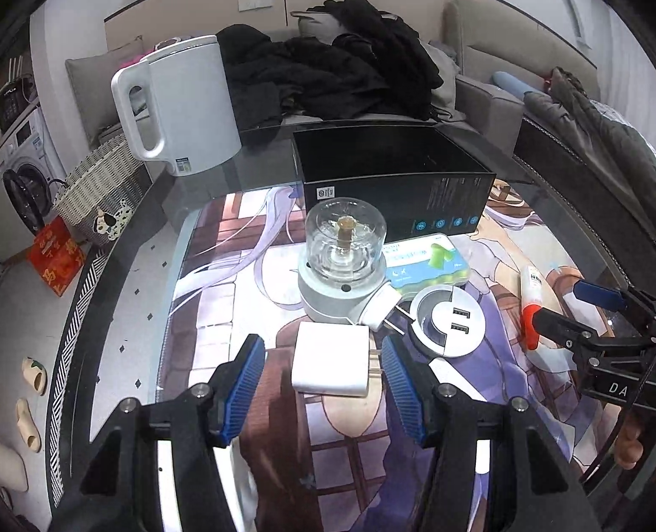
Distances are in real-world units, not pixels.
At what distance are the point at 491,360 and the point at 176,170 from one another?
0.47 m

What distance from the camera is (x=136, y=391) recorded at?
0.467ft

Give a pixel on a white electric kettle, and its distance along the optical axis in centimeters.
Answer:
[185, 104], 28.5 centimeters

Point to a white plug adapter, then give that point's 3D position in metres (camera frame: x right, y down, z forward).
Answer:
(378, 308), at (0.030, 0.025, 0.152)

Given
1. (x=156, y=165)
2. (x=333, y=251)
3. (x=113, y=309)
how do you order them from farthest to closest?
(x=156, y=165) → (x=113, y=309) → (x=333, y=251)

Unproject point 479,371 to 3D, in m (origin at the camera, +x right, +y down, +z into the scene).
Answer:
(0.107, 0.073, 0.150)

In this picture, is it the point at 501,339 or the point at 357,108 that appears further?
the point at 357,108

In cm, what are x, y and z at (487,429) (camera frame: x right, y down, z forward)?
(4.7, 4.8, 5.5)

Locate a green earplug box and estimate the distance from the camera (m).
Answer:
(427, 261), 0.196 m

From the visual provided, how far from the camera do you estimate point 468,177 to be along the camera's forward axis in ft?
0.62

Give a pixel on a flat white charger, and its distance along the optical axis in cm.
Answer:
(332,363), 13.6 cm

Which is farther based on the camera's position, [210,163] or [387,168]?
[210,163]

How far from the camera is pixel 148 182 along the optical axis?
2.703 feet

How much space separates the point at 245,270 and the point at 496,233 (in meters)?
0.26

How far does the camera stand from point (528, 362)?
14.8cm

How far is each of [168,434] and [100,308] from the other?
0.25 m

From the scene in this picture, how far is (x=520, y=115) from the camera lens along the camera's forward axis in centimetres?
64.8

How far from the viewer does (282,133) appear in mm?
454

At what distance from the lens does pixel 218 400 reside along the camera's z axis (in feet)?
0.23

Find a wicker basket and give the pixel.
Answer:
(96,189)

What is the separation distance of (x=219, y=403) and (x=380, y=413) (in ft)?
0.35

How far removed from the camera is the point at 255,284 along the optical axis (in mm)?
207

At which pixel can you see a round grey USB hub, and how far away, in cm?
(448, 325), 15.8 cm
